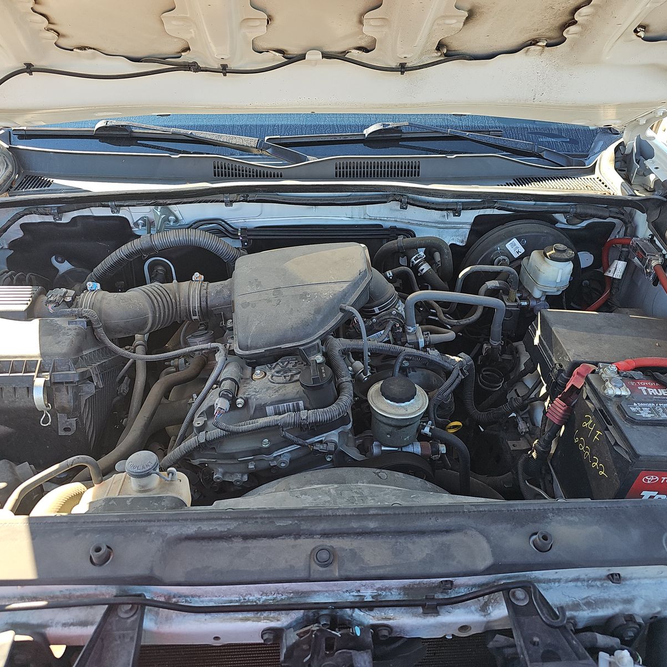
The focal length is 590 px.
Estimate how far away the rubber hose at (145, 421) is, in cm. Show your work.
Edge pixels: (196, 356), (107, 473)
Actual size ≈ 26.9 cm
Size in pixels = √((196 - 107)² + (473 - 356)²) = 147 px
Distance = focal length × actual size / size in pixels = 590 × 26.9 / 147 = 108.0 cm
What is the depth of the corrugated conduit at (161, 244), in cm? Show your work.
Edge pixels: (87, 276), (242, 254)
Actual size ≈ 30.0 cm
Size in pixels = √((242 - 87)² + (276 - 254)²) = 157 px
Distance = focal length × actual size / size in pixels = 590 × 30.0 / 157 = 112.7 cm
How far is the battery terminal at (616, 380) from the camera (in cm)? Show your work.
Edge pixels: (602, 365), (620, 397)
Actual size ≈ 5.3 cm
Size in pixels = √((620 - 602)² + (397 - 365)²) = 37 px
Distance = focal length × actual size / size in pixels = 590 × 5.3 / 37 = 84.5 cm
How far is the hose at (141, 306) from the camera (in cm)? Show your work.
Edge pixels: (70, 306), (231, 286)
Actual size ≈ 28.0 cm
Size in pixels = √((231 - 70)² + (306 - 286)²) = 162 px
Distance = focal length × actual size / size in pixels = 590 × 28.0 / 162 = 102.0 cm
